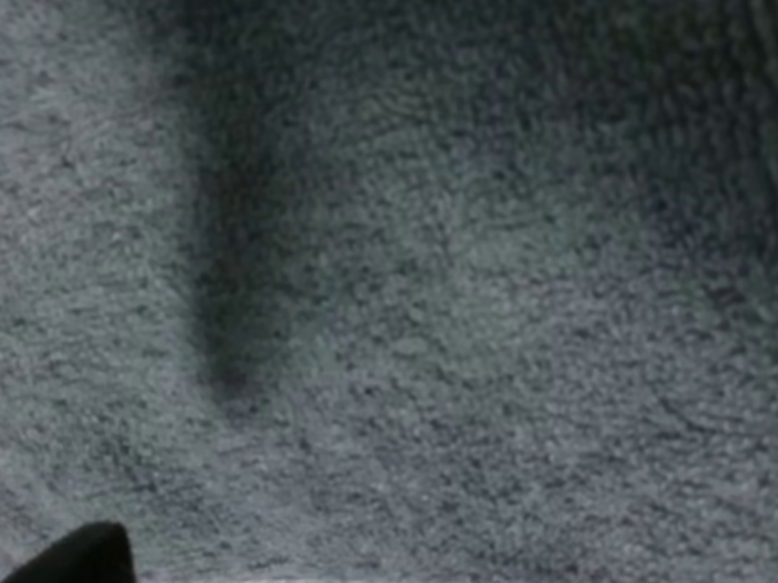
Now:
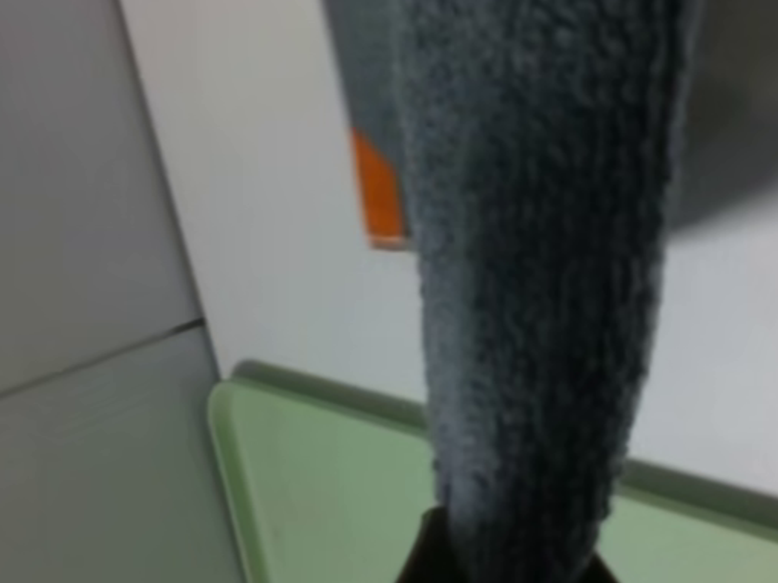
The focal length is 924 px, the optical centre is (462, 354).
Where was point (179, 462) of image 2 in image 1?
out of view
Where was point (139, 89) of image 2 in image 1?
out of view
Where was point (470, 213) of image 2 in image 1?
moved
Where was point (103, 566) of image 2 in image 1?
out of view
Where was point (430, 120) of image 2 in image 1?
moved
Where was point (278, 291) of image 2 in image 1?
out of view
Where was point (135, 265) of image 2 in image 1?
out of view
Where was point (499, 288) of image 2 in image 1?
moved
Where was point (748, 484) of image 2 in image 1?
out of view
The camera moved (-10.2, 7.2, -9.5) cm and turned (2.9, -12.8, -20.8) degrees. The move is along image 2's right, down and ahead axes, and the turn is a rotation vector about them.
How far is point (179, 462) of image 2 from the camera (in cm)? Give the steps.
In image 1: out of view, so can't triangulate
Depth: about 51.9 cm
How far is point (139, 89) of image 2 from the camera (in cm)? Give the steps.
In image 1: out of view, so can't triangulate
Depth: about 46.2 cm
